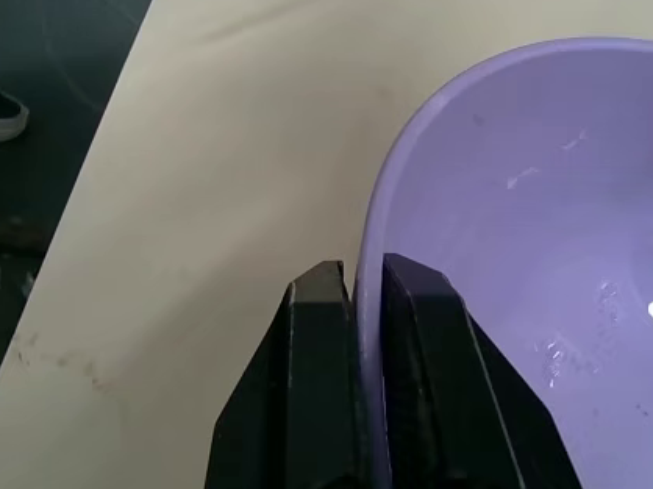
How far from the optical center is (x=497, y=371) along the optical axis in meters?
0.07

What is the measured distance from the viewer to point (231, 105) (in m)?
0.29

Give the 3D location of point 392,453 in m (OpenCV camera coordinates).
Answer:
(0.008, 0.024, 0.071)

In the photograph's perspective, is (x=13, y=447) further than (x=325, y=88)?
No

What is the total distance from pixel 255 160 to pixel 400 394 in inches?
8.53

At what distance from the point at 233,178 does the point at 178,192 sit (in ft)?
0.08

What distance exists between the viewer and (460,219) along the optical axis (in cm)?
12.9

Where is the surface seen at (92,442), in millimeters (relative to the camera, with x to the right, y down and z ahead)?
(-77, 65, 205)

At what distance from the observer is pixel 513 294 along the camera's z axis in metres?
0.14

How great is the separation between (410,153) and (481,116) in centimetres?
2.7

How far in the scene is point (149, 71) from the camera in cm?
29.1

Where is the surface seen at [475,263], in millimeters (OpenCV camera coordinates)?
(32, 4, 134)

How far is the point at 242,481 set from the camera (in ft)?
0.20

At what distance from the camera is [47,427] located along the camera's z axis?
204mm

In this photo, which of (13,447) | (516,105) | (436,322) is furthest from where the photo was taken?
(13,447)

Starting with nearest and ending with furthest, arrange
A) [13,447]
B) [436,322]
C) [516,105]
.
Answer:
[436,322]
[516,105]
[13,447]

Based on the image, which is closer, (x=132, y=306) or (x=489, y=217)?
(x=489, y=217)

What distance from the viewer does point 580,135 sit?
0.429ft

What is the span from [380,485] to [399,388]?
0.01m

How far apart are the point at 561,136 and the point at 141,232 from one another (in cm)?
17.2

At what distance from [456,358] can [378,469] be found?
16 mm

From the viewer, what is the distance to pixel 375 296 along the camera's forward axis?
82 mm

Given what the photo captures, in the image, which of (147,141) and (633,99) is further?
(147,141)
